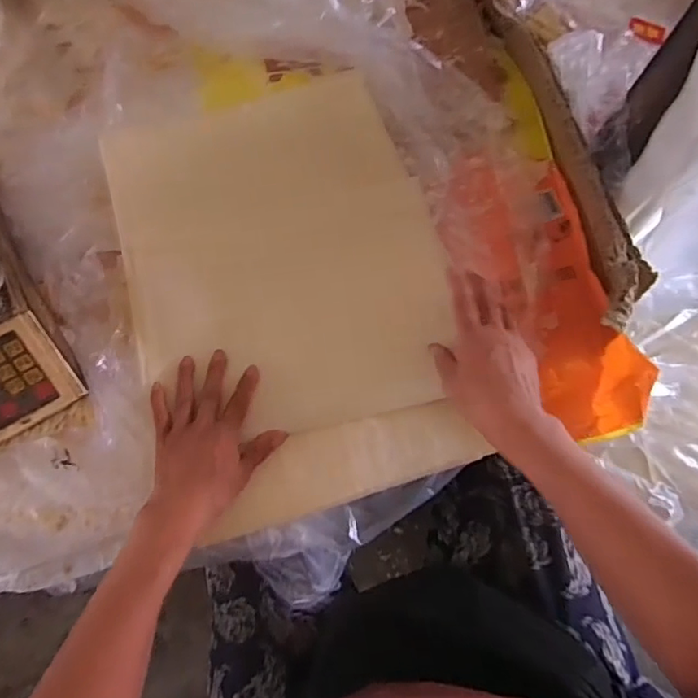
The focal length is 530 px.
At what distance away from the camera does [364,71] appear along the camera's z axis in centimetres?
63.0

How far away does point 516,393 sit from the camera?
44.6cm

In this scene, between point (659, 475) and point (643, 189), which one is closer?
point (643, 189)

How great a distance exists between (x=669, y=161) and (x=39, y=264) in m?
0.60

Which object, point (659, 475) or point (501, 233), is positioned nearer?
point (501, 233)

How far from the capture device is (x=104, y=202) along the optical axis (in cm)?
54.8

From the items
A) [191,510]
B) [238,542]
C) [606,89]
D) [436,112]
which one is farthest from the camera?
[436,112]

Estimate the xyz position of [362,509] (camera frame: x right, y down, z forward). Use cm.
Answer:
(0.8, 15.5, 54.8)

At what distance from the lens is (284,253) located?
1.894 feet

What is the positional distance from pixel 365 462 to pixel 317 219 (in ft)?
0.88

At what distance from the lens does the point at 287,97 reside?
63.0 centimetres

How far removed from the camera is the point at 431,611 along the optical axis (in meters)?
0.48

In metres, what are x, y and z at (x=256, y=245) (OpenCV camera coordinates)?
(-0.108, -0.119, 0.578)

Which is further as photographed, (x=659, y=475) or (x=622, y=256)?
(x=659, y=475)

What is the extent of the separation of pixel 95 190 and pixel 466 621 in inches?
21.82

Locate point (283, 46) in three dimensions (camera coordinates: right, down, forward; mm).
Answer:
(-85, -382, 625)

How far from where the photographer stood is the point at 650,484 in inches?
29.03

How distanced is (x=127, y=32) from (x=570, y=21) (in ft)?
1.79

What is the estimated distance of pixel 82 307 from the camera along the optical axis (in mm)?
518

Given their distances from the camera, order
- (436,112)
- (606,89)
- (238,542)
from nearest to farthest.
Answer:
(238,542), (606,89), (436,112)

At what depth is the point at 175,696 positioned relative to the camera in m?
0.91

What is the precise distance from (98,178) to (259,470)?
1.208ft

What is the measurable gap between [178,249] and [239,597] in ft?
1.17
